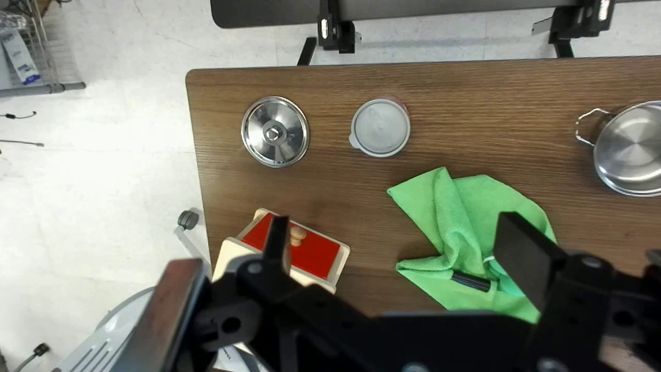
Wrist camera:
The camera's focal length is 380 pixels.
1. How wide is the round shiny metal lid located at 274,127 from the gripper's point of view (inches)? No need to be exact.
Approx. 4 inches
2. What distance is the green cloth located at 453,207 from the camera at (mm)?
Approx. 480 millimetres
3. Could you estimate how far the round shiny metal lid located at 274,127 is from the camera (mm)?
Approx. 529 millimetres
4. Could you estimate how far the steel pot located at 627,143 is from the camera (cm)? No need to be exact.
Approx. 42 centimetres
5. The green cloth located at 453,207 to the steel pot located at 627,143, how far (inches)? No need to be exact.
Approx. 8 inches
